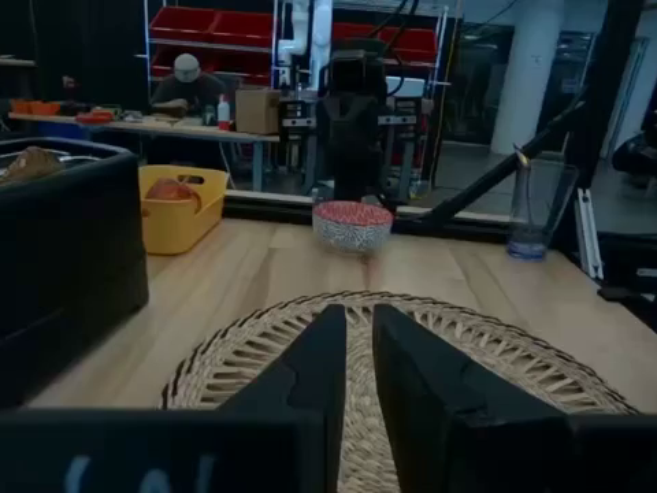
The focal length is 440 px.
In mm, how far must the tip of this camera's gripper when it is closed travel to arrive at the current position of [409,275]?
515

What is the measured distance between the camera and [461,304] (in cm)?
54.5

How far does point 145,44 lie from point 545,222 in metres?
4.787

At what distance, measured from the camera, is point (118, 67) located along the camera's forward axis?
428.0 centimetres

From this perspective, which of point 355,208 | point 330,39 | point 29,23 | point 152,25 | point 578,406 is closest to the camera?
point 578,406

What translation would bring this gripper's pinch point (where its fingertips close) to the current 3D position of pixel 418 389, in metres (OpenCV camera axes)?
(0.005, 0.003, -0.037)

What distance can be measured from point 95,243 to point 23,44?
461.6 centimetres

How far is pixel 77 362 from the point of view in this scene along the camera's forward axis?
38.0 cm

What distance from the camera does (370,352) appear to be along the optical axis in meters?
0.424

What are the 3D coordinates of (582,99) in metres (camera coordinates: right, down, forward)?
(0.399, -0.231, 0.696)

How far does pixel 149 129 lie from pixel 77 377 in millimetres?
2894

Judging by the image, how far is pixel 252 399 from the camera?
0.062 m

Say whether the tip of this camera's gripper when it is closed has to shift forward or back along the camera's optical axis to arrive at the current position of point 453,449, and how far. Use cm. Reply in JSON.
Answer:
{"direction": "back", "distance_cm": 4.9}

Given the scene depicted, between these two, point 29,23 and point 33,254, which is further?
point 29,23

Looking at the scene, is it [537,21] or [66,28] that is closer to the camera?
[66,28]

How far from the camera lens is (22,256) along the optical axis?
30.8cm

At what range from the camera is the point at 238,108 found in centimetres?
281.7

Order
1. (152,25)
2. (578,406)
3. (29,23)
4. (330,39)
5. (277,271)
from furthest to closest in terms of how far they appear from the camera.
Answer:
1. (152,25)
2. (29,23)
3. (330,39)
4. (277,271)
5. (578,406)

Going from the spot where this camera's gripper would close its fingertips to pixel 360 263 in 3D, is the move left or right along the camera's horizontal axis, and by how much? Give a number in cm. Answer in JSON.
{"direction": "right", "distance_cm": 3.7}

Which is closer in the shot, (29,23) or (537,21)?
(29,23)

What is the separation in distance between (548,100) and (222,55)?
140.63 inches

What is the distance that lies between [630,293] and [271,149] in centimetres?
276.9

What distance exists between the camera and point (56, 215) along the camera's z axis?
332 mm

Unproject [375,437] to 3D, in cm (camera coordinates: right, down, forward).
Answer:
(3.5, 14.0, 32.2)

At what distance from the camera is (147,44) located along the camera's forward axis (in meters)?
4.429

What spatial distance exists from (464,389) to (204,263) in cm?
56.4

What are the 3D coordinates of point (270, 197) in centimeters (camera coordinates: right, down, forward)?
(-11.2, -9.3, 85.7)
